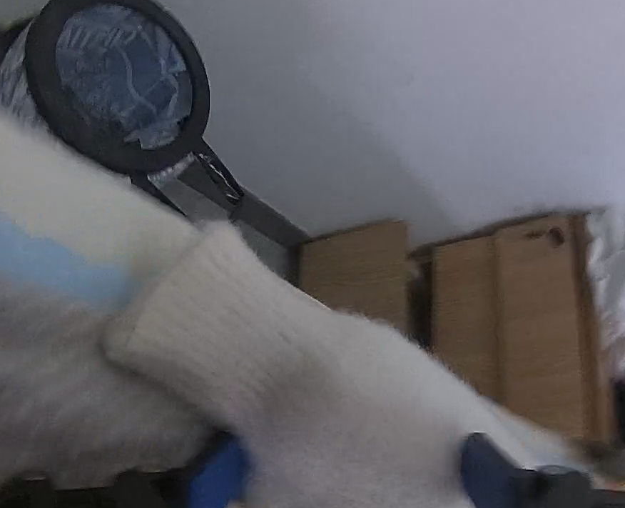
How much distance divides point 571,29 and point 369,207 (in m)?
0.530

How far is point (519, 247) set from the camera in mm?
969

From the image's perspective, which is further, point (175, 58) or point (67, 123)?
point (175, 58)

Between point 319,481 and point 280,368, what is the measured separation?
3.2cm

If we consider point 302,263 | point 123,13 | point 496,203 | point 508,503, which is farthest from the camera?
point 302,263

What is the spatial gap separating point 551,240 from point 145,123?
72.6cm

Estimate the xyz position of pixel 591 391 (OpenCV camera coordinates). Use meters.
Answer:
(0.477, 0.227, 0.810)

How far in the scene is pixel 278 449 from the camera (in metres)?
0.132

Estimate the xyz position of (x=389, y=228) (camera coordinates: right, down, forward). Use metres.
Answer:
(0.153, -0.053, 1.073)

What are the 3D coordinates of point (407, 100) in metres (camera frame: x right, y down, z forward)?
(0.137, -0.230, 0.768)

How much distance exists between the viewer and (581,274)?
885 millimetres

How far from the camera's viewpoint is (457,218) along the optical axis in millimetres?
1032

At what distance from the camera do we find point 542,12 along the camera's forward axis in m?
0.581

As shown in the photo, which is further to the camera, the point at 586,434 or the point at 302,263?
the point at 302,263

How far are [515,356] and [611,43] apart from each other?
1.843 ft

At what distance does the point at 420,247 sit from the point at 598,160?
44.6 centimetres

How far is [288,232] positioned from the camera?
3.721 ft

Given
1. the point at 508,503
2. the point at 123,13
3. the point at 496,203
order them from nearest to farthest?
the point at 508,503
the point at 123,13
the point at 496,203

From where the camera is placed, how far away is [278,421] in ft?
0.432

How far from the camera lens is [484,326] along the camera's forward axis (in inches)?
38.59

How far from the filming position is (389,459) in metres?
0.131

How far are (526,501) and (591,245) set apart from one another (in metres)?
0.922

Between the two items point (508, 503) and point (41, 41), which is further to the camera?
point (41, 41)
